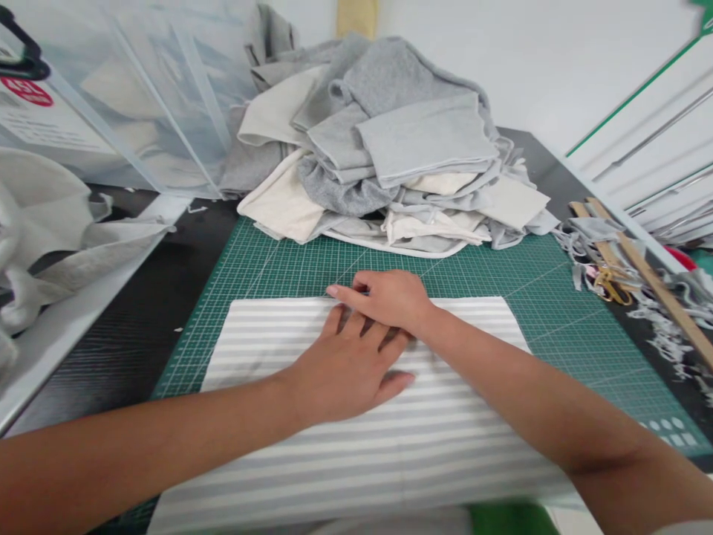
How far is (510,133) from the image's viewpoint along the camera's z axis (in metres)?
0.844

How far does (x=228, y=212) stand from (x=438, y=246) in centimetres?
36.1

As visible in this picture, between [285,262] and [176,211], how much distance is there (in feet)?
0.681

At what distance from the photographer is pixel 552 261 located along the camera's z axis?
404 mm

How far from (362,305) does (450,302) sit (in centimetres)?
14.6

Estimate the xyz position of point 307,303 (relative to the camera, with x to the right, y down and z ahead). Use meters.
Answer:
(-0.061, 0.062, 0.302)

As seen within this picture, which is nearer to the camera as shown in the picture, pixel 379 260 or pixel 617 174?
pixel 379 260

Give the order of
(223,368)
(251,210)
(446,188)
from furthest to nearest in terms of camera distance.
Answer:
(251,210), (446,188), (223,368)

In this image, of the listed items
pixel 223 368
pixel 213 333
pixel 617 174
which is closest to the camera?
pixel 223 368

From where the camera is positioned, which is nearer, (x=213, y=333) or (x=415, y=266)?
(x=213, y=333)

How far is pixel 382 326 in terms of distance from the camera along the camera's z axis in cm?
26.6

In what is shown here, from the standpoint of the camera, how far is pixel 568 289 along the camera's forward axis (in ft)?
1.193

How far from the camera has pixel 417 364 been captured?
26.3cm

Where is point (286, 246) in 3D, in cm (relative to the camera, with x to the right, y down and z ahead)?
(-10.6, -4.4, 36.4)

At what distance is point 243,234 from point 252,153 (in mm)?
160

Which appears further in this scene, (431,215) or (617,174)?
(617,174)

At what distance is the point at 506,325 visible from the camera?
31.1cm

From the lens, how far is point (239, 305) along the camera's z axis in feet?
0.972

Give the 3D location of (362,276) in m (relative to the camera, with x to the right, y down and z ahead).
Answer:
(0.009, 0.015, 0.276)

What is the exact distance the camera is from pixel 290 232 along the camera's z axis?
13.38 inches

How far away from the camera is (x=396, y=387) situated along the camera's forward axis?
23.3cm

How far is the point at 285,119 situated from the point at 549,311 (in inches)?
22.08

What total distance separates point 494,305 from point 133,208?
23.72 inches
